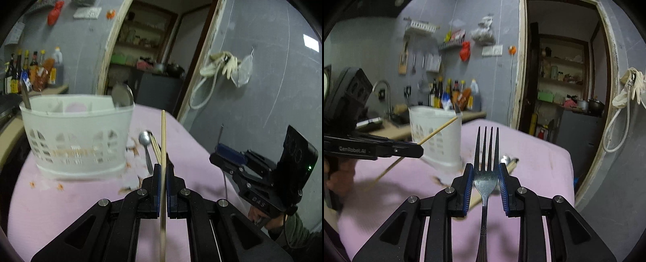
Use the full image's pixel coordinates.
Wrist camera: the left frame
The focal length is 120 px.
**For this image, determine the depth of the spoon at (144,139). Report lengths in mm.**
About 329 mm.

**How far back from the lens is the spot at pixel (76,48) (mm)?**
475 mm from the camera.

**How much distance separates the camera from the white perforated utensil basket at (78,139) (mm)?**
About 131 mm from the camera.

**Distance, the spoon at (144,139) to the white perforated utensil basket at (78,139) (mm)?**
That's roughly 207 mm.

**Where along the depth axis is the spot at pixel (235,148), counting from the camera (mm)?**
Somewhere near 727 mm.

